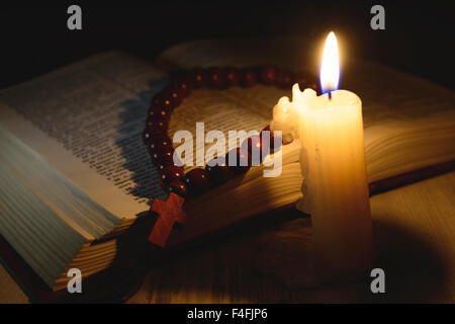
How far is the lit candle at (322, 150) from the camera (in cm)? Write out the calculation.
Endpoints: (330, 32), (342, 269)
Real size ≈ 10.5 cm
Apparent size = √((342 − 330)² + (269 − 32)²) = 237 px
Focal length ≈ 940 px
Depth = focal length × real size ÷ apparent size = 940 × 10.5 ÷ 237 = 41.6 cm
